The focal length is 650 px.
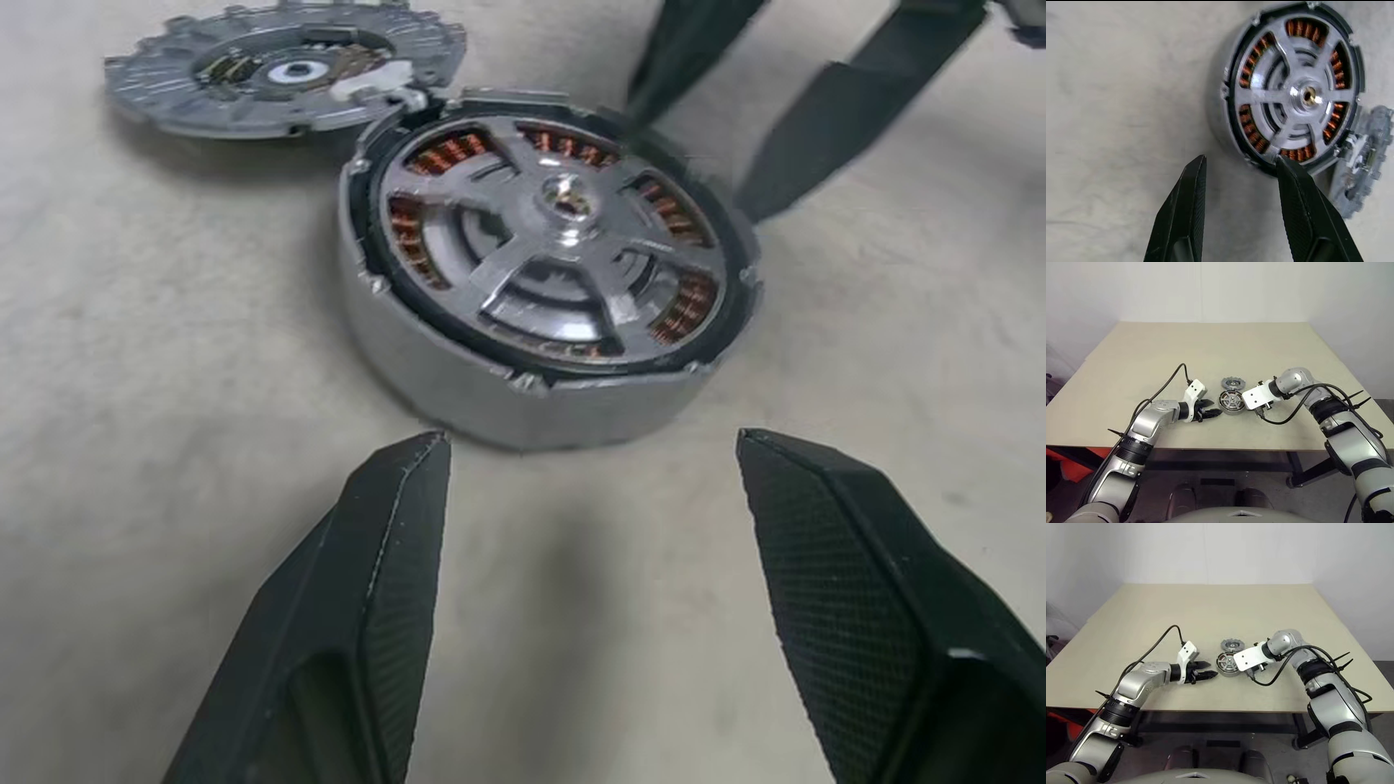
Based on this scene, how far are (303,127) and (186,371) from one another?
0.065m

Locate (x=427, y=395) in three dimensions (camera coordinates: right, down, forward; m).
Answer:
(-0.019, 0.000, 0.132)

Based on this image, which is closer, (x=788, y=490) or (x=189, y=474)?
(x=788, y=490)

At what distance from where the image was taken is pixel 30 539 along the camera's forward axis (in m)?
0.111

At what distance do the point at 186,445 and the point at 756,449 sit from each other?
0.104m

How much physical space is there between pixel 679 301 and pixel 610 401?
3.2 cm

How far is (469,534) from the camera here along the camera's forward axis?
0.420ft

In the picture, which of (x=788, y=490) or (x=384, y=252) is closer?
(x=788, y=490)

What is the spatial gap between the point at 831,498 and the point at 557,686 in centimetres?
6.5

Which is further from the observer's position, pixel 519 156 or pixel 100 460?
pixel 519 156

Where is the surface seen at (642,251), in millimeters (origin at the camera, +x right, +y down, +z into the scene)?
(28, -33, 149)

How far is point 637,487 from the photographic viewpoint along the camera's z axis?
14.4cm

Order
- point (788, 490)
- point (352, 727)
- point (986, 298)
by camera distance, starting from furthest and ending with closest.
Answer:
point (986, 298)
point (788, 490)
point (352, 727)

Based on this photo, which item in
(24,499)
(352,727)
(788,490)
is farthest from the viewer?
(24,499)

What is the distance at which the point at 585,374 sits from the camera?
0.411 ft

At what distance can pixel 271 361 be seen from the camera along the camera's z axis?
138mm

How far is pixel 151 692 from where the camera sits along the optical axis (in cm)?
10.2

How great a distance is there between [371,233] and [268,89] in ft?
0.204

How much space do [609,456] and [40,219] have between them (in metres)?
0.140

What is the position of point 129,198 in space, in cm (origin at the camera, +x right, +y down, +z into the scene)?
(-9.4, -4.7, 15.4)

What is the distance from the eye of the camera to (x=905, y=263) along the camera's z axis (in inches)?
8.53

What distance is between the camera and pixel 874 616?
0.213 ft

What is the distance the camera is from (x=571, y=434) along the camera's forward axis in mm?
134
